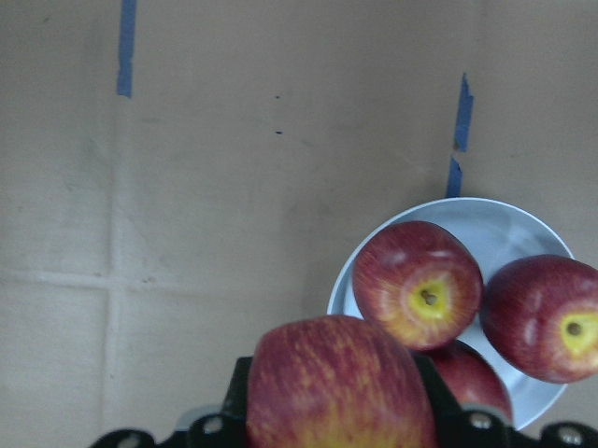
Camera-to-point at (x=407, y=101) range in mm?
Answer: 299 mm
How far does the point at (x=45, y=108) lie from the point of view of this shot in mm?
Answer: 298 mm
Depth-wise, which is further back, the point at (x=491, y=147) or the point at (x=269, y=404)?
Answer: the point at (x=491, y=147)
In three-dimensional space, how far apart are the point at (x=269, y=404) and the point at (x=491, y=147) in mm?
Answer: 257 mm
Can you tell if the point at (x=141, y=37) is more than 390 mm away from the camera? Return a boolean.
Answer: false
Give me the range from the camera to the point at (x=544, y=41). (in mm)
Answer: 295 mm
